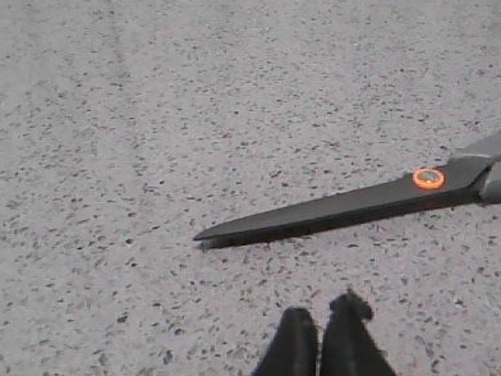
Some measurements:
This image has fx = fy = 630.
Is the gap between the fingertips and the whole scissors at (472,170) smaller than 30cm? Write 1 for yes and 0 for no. 1
